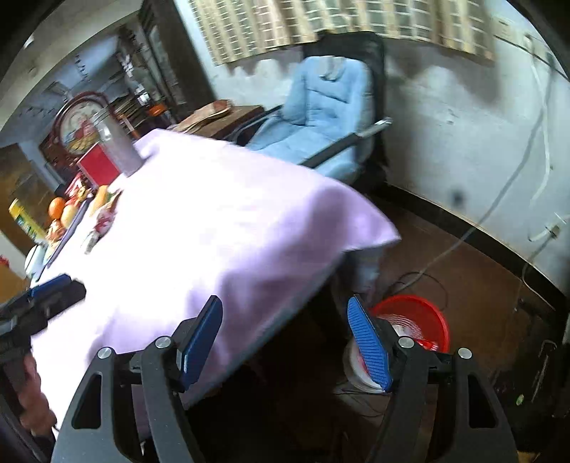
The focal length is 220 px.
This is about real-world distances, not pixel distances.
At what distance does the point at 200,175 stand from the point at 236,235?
6.08 inches

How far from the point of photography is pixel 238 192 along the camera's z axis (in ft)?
0.74

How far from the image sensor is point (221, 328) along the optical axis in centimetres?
16.3

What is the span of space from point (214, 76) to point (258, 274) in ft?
6.02

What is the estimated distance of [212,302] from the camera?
107 mm

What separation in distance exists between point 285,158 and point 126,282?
691 millimetres

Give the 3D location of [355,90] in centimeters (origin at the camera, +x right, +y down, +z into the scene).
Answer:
(19.4, -42.7, 48.5)

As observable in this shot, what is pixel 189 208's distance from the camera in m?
0.24

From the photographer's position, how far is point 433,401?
519mm

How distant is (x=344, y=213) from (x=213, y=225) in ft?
0.42

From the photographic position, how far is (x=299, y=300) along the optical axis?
213 mm

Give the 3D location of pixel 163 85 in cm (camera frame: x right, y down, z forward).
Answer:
(-119.8, -154.4, 148.2)

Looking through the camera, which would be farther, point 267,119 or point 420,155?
point 267,119

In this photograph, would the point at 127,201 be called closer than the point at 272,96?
Yes

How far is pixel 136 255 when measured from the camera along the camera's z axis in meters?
0.23

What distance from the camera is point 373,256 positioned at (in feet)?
0.85

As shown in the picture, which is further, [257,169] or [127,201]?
[127,201]
